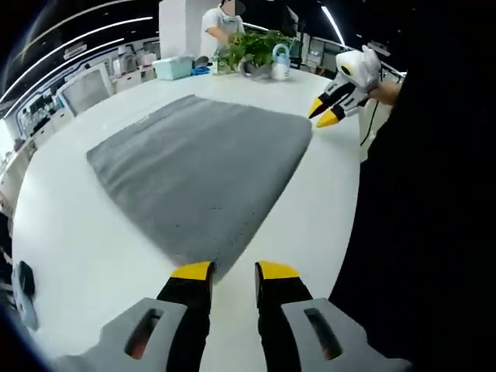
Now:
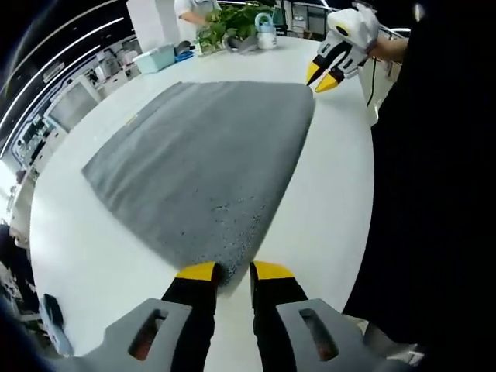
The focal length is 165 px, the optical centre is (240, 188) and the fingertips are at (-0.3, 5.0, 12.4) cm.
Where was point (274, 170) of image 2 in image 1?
[268, 186]
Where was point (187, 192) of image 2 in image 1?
[186, 192]
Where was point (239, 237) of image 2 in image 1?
[228, 236]
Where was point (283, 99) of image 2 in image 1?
[285, 129]
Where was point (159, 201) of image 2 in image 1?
[159, 195]
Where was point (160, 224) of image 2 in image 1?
[157, 215]
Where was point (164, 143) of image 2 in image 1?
[170, 148]
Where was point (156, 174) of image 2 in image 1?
[160, 172]
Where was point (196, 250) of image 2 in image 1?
[189, 242]
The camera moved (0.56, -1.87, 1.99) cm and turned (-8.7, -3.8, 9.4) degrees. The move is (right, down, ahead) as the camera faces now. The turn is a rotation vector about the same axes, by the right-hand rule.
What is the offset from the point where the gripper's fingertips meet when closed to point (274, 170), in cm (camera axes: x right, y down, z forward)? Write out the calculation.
Match in image 1: (268, 186)
Lens distortion: small
Corrected for the turn = (268, 186) rotated by (8.7, 3.8, -9.4) degrees = (277, 155)
Shift in y = 155 - 170 = -15 px
Pixels from centre = 155 - 188 = -33 px
Depth = (focal length * move down - pixels from centre * move ahead) / shift = (165 * (-1.87) - (-33) * 1.99) / (-15) = (-308.55 - (-65.67)) / (-15) = -242.88 / (-15) = 16.2 cm
Right of the camera: about 3.5 cm
Down from the camera: about -1.7 cm
From the fingertips = (right, down, depth) - fingertips = (3.5, -1.7, 16.2) - (-0.3, 5.0, 12.4) = (3.8, -6.7, 3.8) cm
Between the fingers? no
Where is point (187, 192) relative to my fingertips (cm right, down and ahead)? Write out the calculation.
Match in image 1: (186, 192)
Lens distortion: small
Corrected for the turn = (186, 192) rotated by (8.7, 3.8, -9.4) degrees = (197, 175)
Shift in y = 175 - 192 = -17 px
Pixels from centre = 175 - 188 = -13 px
Depth = (focal length * move down - pixels from centre * move ahead) / shift = (165 * (-1.87) - (-13) * 1.99) / (-17) = (-308.55 - (-25.87)) / (-17) = -282.68 / (-17) = 16.6 cm
Right of the camera: about -5.6 cm
Down from the camera: about 0.5 cm
From the fingertips = (right, down, depth) - fingertips = (-5.6, 0.5, 16.6) - (-0.3, 5.0, 12.4) = (-5.3, -4.5, 4.2) cm
Between the fingers? no
